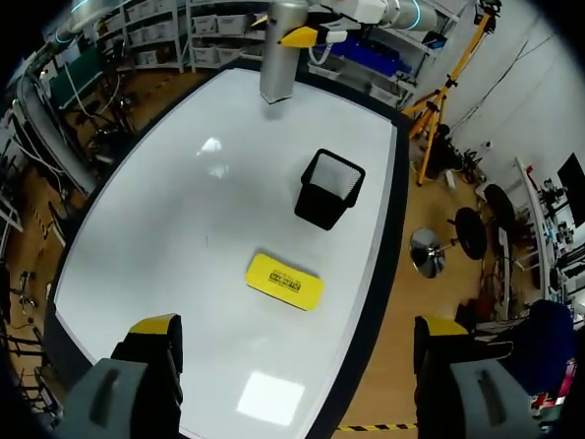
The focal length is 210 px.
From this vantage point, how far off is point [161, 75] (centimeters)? About 180.1 cm.
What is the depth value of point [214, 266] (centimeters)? About 30.2 cm.
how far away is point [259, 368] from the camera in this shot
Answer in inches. About 9.7 in.
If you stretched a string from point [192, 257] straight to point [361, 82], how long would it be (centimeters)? About 196.3 cm.
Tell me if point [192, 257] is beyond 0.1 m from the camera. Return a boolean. True
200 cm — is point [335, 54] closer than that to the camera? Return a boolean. True
